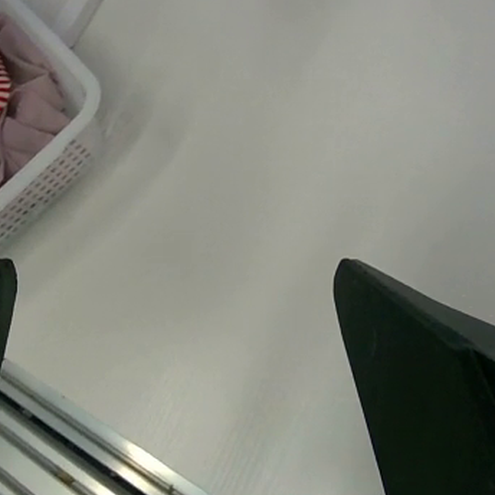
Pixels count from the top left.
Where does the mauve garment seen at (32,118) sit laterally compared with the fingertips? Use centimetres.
left 14.0 cm
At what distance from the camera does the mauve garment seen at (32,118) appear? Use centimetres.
approx. 54.6 cm
